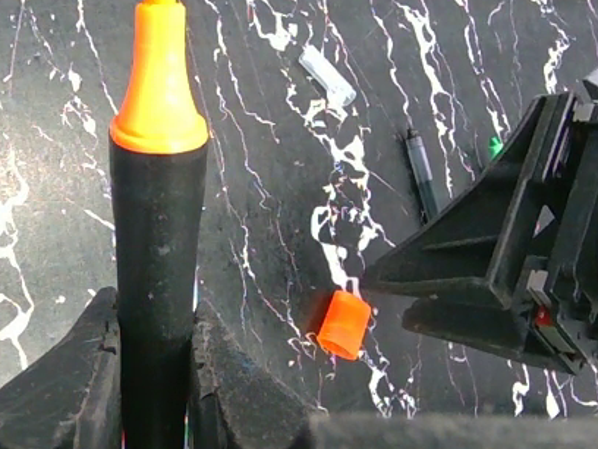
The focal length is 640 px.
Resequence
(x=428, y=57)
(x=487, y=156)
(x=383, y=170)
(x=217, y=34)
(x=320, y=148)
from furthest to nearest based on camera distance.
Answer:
(x=487, y=156), (x=428, y=57), (x=383, y=170), (x=320, y=148), (x=217, y=34)

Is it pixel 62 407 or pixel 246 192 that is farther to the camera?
pixel 246 192

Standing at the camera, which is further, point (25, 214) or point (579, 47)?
point (579, 47)

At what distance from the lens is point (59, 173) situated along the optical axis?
0.891ft

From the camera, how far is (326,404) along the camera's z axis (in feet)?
1.198

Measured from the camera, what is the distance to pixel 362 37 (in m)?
0.418

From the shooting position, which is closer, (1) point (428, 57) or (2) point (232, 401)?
(2) point (232, 401)

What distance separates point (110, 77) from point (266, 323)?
0.151 m

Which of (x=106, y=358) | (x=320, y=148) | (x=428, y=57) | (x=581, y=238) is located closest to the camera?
(x=106, y=358)

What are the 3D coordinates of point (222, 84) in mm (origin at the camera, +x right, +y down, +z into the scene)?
(-42, -75, 339)

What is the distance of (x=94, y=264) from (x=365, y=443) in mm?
262

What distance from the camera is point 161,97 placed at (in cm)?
9.7

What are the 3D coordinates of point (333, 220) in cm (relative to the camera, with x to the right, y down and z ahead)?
(1.8, -0.2, 38.4)

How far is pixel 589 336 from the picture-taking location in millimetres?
302

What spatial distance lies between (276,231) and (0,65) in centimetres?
16.7

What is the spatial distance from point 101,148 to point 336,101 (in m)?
0.161

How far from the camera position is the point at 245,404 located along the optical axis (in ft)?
0.274

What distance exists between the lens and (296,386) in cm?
35.2

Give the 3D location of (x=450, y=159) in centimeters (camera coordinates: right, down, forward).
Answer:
(10.0, -4.4, 46.4)

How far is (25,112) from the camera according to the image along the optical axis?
264 mm

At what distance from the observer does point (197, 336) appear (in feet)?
0.368

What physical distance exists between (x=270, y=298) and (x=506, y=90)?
10.99 inches

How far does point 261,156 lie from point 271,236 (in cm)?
4.4
